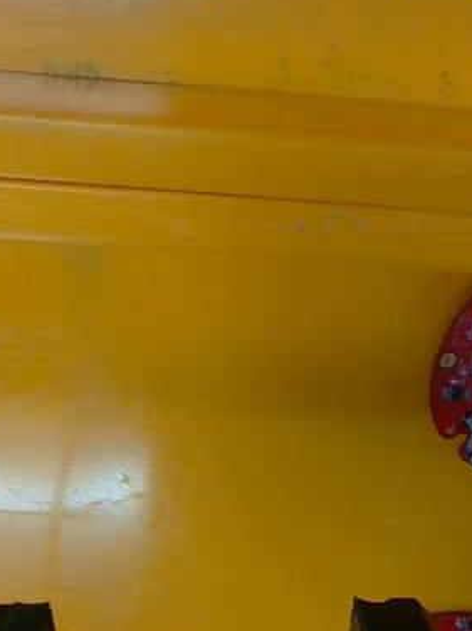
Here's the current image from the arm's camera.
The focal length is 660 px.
> Find the distance between the spot at pixel 279,95 and the camera. Roughly is fine.
21 centimetres
> The yellow bin near 157,345 and the spot at pixel 279,95: distance? Roughly is fine.
10 centimetres
> how about the yellow bin near 157,345, is it farther than 10 centimetres from the camera
yes
> Would you say the spot at pixel 101,147 lies more than 40 centimetres from where the camera is?
no
